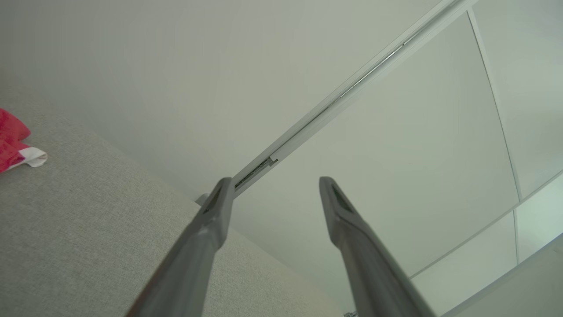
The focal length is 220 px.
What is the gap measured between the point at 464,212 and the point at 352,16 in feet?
3.53

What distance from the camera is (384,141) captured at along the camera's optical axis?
0.79 m

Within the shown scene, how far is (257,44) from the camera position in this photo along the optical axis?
23.29 inches

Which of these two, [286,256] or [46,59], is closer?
[46,59]

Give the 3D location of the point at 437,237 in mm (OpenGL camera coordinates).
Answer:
(812, -357, -1094)

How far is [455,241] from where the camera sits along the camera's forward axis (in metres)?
1.14

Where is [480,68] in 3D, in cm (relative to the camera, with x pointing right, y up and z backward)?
(71.6, 36.0, -73.8)

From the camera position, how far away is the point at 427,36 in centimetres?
65.2

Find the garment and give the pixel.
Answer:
(15,145)

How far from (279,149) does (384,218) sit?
1.963ft

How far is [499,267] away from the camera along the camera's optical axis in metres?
1.30

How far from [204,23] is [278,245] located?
2.671 feet

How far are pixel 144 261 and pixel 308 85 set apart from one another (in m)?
0.61

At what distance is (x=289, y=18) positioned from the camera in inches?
22.81

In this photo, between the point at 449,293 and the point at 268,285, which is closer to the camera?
the point at 268,285

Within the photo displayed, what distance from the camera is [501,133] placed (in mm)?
885

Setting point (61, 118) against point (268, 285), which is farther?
point (268, 285)

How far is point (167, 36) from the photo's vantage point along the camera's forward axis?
0.54m
